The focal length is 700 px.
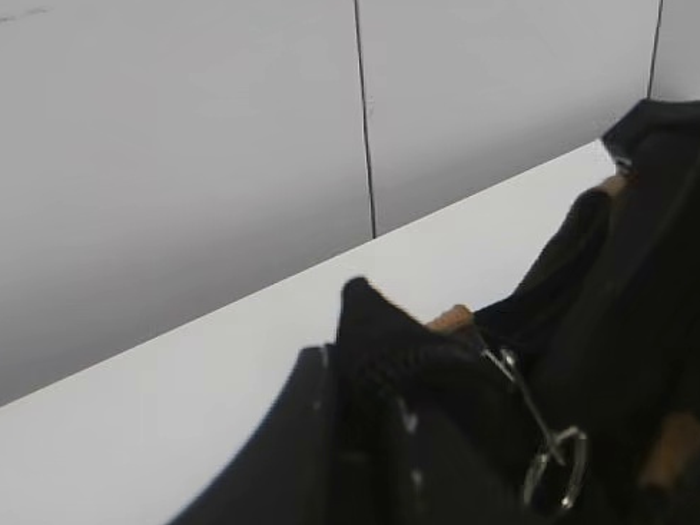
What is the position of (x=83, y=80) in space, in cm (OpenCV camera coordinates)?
(-17.8, -12.1, 46.3)

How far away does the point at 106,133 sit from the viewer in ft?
1.595

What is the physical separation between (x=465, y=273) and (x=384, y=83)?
0.193 meters

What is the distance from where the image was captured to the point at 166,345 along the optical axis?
1.558 ft

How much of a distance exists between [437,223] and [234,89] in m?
0.197

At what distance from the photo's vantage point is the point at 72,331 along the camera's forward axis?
1.742 ft

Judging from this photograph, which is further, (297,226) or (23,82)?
(297,226)

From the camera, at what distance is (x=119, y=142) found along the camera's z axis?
494mm

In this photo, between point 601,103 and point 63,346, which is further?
point 601,103

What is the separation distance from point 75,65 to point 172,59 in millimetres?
66

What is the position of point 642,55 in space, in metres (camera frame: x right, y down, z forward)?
(0.329, -0.234, 0.785)

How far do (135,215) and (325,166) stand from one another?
169 mm

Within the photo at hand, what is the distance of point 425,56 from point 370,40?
6.5 cm

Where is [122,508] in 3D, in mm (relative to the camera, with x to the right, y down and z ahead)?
(-114, 123, 365)

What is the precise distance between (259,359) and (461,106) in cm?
34.3

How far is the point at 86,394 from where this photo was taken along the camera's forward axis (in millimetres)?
441

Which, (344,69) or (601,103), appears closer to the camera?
(344,69)

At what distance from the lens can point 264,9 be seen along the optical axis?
51.2cm

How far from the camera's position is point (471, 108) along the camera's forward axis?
67.7cm

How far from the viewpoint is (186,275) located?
0.572 metres

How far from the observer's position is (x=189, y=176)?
536 mm
